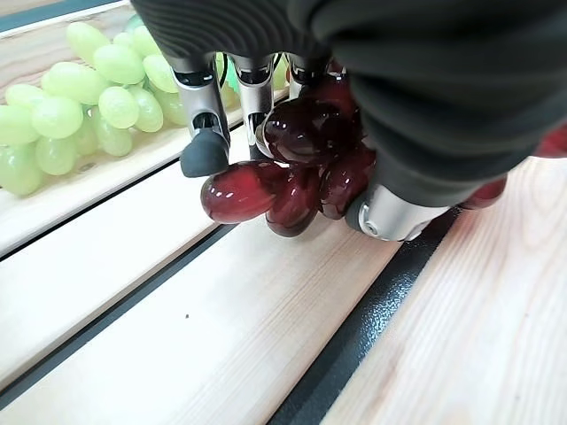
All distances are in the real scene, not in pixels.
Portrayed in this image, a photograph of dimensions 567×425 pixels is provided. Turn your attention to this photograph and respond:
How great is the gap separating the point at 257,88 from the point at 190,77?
0.111 feet

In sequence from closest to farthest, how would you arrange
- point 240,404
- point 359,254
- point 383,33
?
point 383,33
point 240,404
point 359,254

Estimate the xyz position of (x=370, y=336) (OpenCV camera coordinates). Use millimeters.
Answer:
(37, 49, 124)

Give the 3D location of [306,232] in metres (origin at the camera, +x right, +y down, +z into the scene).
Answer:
(0.010, 0.003, 0.156)

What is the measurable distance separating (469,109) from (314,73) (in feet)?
0.293

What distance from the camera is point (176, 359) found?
11.4 cm

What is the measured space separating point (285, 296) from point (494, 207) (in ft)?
0.450

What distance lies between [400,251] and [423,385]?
64mm

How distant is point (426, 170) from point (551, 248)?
0.138 meters

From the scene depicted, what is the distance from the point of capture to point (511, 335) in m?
0.121

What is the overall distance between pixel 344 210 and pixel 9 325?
163mm

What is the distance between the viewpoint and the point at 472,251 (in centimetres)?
14.8

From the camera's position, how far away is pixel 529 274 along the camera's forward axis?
138 mm

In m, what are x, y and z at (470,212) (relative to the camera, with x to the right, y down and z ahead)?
(0.108, -0.009, 0.164)

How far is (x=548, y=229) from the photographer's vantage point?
0.154 metres

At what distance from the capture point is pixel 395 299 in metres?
0.134

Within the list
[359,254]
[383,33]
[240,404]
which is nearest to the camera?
[383,33]

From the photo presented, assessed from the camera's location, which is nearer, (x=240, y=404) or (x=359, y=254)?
(x=240, y=404)

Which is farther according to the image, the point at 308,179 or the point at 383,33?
the point at 308,179

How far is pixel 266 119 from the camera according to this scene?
123mm

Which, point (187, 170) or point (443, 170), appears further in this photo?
point (187, 170)

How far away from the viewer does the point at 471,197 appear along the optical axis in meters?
0.139

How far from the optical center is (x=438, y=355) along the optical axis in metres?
0.117
